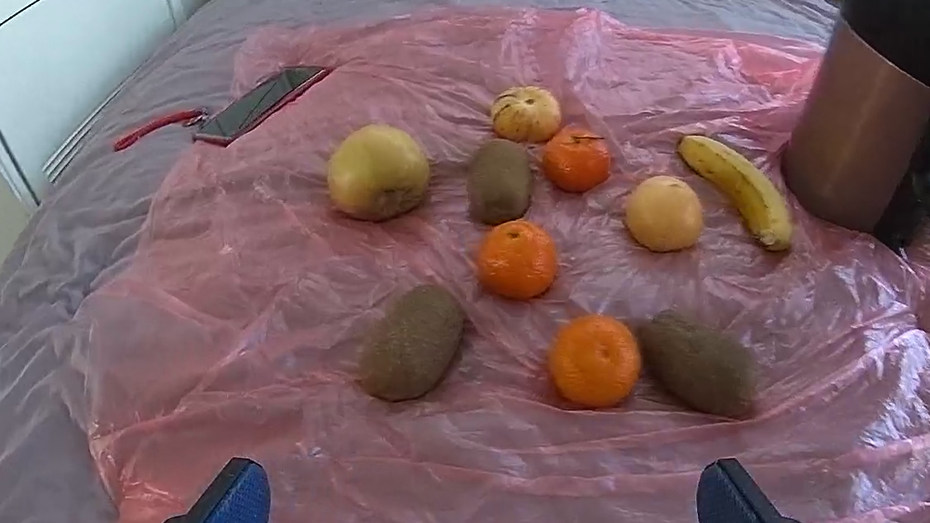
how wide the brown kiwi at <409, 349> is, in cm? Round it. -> 4
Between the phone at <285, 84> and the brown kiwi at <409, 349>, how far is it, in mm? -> 413
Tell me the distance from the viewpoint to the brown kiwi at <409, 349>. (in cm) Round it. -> 24
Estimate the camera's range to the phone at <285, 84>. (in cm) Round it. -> 50
